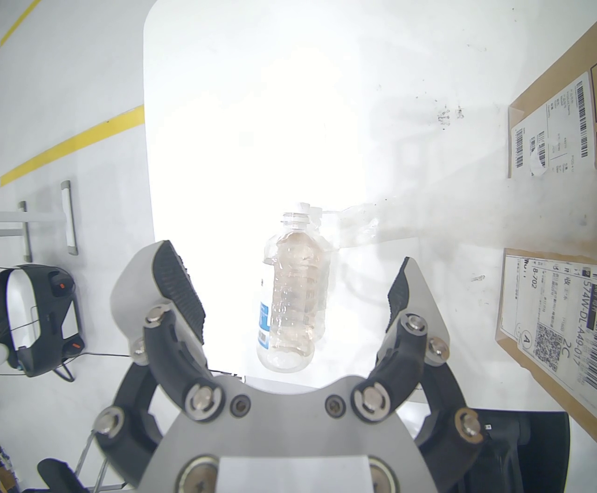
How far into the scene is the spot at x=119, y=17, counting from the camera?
112.1 centimetres
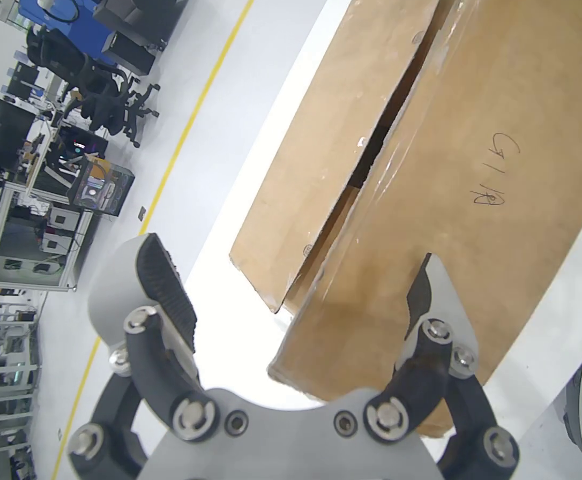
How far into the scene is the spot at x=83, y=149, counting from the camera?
332.5 centimetres
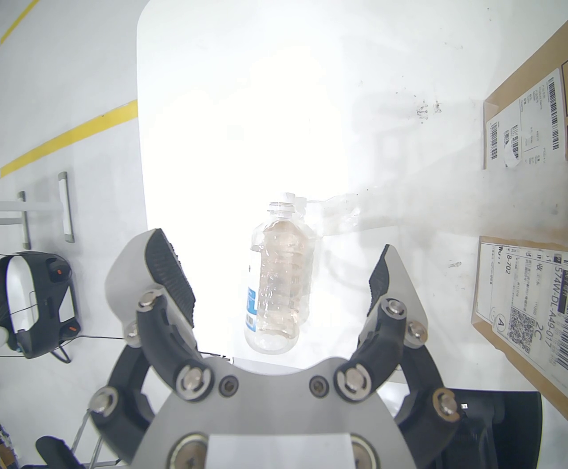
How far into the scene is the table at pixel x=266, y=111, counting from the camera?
27.0 centimetres
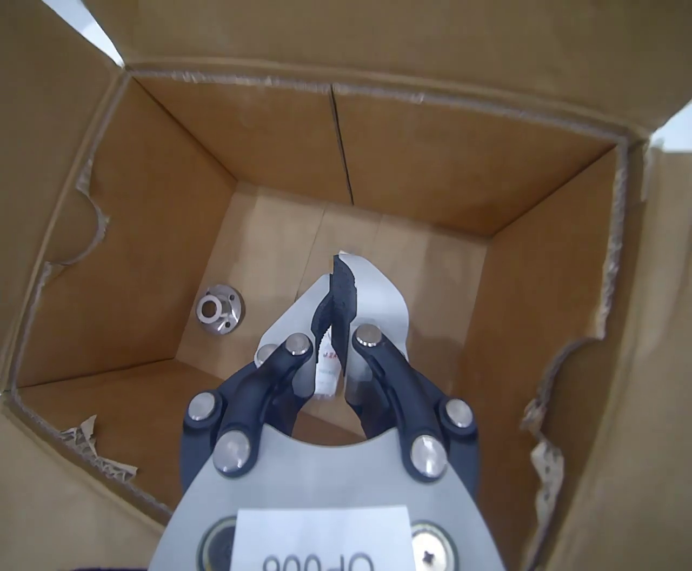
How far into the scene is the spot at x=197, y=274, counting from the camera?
29.4 centimetres
